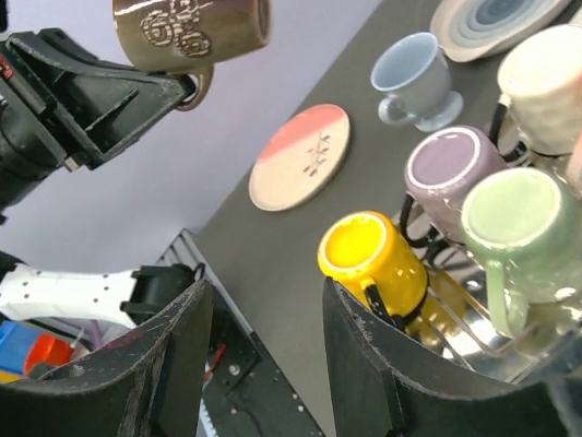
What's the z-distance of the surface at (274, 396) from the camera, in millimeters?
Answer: 493 mm
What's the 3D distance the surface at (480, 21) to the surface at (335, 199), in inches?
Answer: 12.2 in
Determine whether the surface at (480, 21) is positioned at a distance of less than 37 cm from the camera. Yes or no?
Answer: No
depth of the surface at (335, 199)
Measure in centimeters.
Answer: 61.1 cm
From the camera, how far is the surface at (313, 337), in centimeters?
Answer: 50.6 cm
